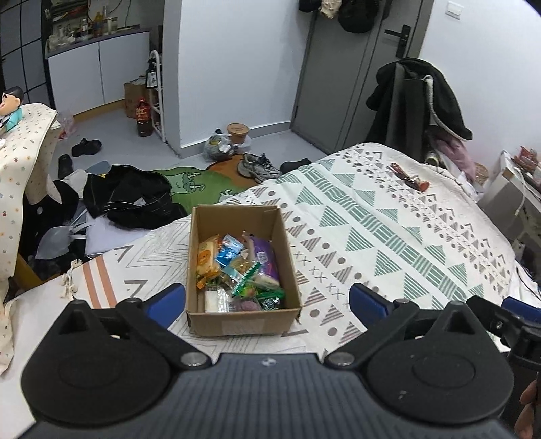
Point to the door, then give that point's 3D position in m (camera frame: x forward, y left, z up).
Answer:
[355,68], at (1.242, -0.531, 0.951)

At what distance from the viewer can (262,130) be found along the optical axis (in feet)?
5.622

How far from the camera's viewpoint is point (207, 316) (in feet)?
0.972

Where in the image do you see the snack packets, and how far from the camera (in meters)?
(237, 270), 0.372 meters

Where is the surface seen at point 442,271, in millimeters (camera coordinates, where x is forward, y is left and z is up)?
(481, -411, -110)

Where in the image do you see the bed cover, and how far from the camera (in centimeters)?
[389,216], 59.9 centimeters

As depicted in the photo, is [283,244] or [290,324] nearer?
[290,324]

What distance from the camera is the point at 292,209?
573mm

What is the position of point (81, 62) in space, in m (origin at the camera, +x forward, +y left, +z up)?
(1.349, 1.587, 1.381)

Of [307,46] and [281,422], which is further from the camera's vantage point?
[307,46]

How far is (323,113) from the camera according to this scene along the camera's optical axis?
5.237ft

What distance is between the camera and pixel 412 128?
2.616ft

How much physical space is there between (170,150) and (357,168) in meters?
1.205

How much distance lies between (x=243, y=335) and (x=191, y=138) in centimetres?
131.2

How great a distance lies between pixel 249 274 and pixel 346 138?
1448mm

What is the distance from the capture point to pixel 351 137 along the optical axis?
4.947 ft

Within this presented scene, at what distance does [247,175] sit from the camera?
52.69 inches

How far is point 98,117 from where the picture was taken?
1741 mm

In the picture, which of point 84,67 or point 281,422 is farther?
point 84,67

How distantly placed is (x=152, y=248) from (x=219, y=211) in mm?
149
